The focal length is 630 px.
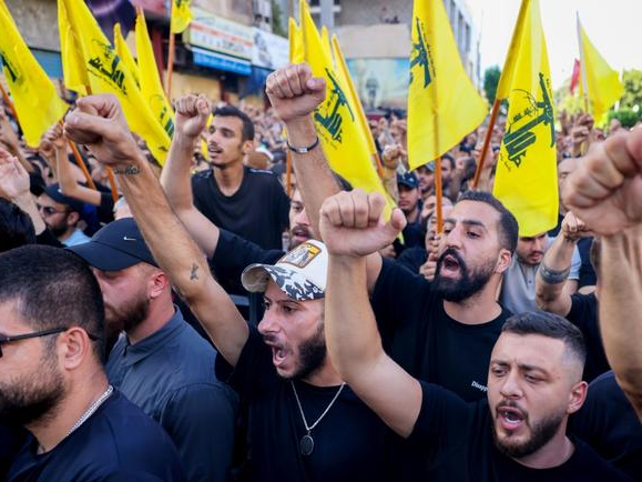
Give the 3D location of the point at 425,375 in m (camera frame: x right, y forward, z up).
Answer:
(0.44, 2.68, -0.57)

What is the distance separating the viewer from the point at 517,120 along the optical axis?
3.61 m

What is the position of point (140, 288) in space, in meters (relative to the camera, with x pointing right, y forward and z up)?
(-0.73, 2.58, -0.19)

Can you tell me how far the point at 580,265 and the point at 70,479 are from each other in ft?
11.5

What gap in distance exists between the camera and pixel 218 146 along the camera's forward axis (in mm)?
4826

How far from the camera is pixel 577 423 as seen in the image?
7.70ft

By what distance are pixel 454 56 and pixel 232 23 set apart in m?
23.5

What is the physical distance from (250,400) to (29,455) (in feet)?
2.60

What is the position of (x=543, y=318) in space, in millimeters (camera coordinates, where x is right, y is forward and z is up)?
(810, 2298, -280)

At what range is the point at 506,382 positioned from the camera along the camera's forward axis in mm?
2175

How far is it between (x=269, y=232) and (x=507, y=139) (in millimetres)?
2000

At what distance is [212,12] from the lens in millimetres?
24659

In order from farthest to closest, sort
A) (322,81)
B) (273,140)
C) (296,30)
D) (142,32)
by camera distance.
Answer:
(273,140) > (142,32) > (296,30) > (322,81)

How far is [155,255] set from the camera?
2396 millimetres

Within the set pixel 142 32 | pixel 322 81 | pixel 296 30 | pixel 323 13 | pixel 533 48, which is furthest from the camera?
pixel 323 13

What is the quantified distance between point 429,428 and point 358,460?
28cm

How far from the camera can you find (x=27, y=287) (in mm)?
1884

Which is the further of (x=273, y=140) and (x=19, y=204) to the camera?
(x=273, y=140)

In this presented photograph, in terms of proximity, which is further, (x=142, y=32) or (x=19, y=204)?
(x=142, y=32)

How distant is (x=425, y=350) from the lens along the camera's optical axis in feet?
9.04

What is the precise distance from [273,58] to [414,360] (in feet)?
91.6

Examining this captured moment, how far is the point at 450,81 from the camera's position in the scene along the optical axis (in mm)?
3621

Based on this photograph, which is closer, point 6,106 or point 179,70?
point 6,106
